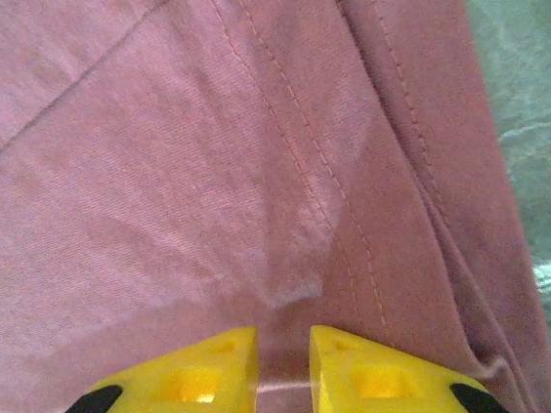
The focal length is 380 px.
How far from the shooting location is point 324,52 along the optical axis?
7.8cm

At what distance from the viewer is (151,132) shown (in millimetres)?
93

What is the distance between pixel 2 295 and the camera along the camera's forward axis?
127 mm

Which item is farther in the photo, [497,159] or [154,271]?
[154,271]

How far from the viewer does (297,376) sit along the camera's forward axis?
0.329ft

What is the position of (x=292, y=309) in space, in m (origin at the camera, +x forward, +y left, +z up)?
(0.097, -0.004, -0.026)

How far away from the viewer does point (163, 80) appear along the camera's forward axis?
8.8 centimetres

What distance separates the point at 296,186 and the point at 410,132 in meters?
0.027

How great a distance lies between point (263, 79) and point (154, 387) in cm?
6.3

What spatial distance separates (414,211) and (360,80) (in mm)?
29

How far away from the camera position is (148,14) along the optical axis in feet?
0.277

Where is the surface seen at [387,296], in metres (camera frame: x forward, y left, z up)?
(0.084, -0.025, -0.020)

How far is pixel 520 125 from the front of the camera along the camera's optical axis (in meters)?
0.074

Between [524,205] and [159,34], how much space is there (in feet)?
0.286

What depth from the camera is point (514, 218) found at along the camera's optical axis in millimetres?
77

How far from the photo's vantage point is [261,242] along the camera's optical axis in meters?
0.095

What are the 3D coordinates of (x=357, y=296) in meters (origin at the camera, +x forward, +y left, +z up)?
(0.088, -0.019, -0.021)

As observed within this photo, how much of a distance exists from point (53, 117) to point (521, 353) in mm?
126

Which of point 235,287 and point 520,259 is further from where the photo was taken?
point 235,287

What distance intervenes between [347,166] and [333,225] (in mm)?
14

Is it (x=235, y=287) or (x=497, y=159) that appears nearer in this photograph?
(x=497, y=159)
